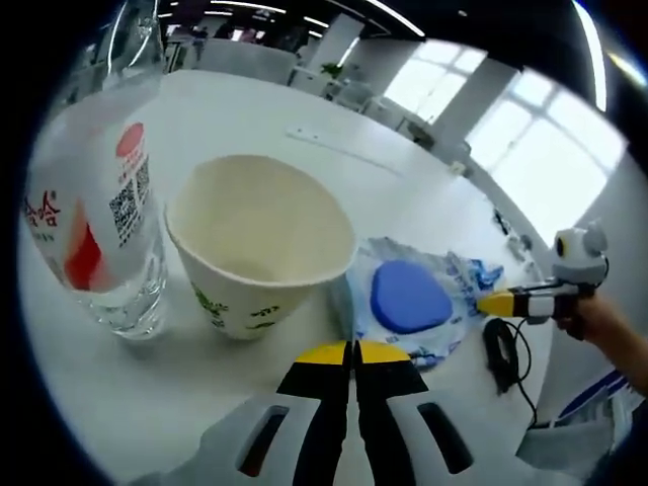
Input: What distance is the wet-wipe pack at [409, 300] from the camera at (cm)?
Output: approx. 17.3 centimeters
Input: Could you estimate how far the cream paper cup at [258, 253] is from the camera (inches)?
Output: approx. 4.5 inches
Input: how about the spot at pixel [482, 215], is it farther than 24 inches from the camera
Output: yes
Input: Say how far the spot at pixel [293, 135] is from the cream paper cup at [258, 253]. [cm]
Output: approx. 29.1 centimeters
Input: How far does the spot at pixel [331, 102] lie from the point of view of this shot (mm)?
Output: approx. 758 millimeters
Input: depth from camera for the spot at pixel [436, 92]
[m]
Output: approx. 2.422 meters
